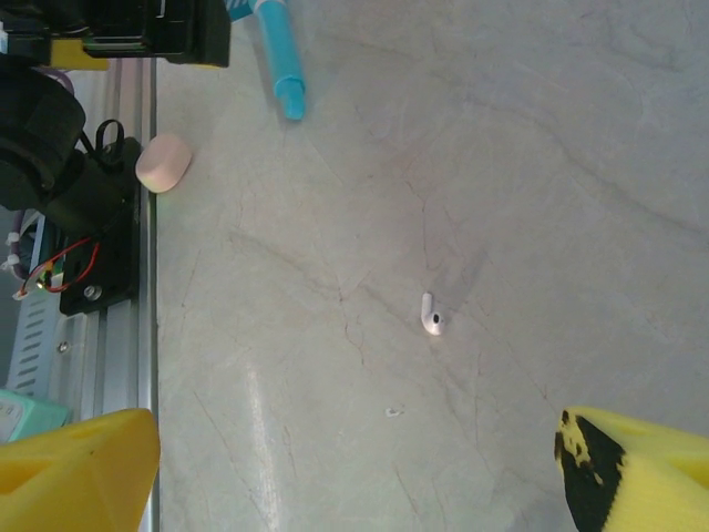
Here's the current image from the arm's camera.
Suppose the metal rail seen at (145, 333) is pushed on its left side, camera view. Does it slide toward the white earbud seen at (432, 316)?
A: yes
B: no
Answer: A
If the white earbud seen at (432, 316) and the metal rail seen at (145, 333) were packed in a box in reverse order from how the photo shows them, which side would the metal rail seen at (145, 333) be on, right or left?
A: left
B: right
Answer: B
